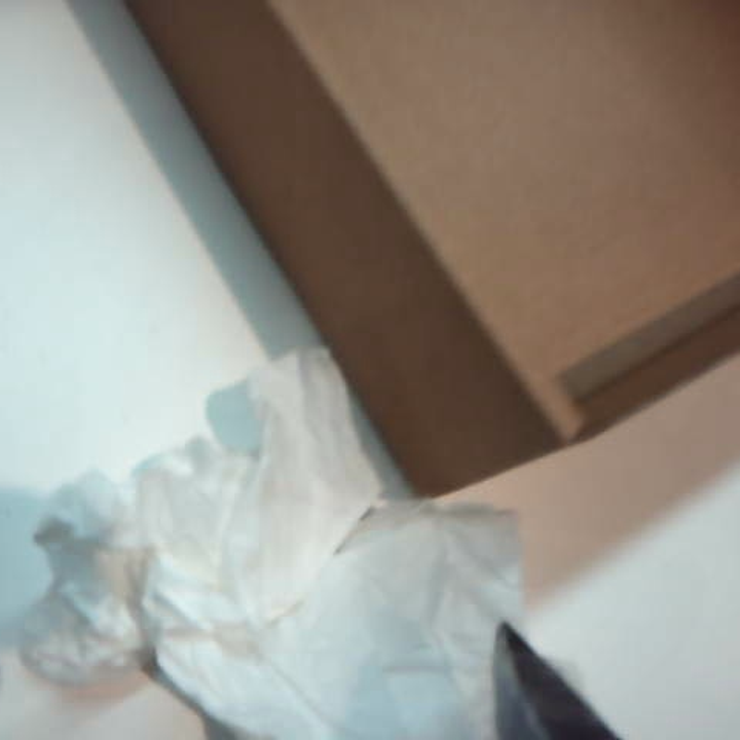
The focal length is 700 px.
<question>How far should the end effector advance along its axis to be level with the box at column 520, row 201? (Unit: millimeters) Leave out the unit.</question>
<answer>119</answer>
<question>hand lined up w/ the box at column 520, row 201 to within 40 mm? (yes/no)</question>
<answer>No.</answer>
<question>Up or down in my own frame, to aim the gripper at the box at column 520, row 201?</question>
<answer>up</answer>
